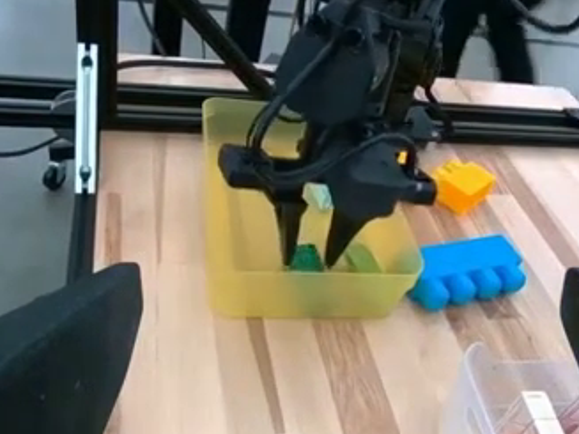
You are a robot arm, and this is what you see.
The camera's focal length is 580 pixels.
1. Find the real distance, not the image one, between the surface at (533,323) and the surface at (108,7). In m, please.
0.520
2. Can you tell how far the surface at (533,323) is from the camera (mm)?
567
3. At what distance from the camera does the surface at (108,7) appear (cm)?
55.8
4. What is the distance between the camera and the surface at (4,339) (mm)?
74
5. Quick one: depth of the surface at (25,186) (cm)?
178.7
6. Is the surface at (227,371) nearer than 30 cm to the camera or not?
No
